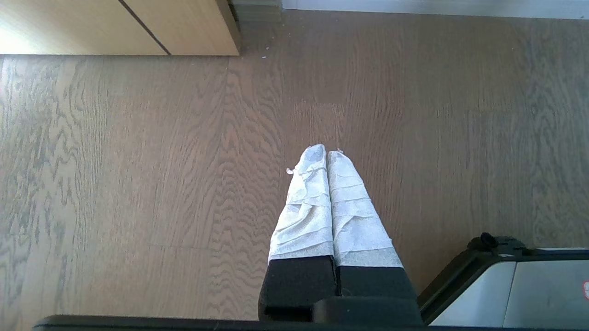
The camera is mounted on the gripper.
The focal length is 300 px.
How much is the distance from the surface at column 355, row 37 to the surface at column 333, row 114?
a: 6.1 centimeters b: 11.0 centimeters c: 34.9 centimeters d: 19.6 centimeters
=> d: 19.6 centimeters
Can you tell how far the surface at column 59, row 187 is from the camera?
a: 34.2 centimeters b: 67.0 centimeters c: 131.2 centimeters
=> b: 67.0 centimeters
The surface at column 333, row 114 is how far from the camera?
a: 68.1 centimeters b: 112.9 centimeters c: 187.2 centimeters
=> a: 68.1 centimeters
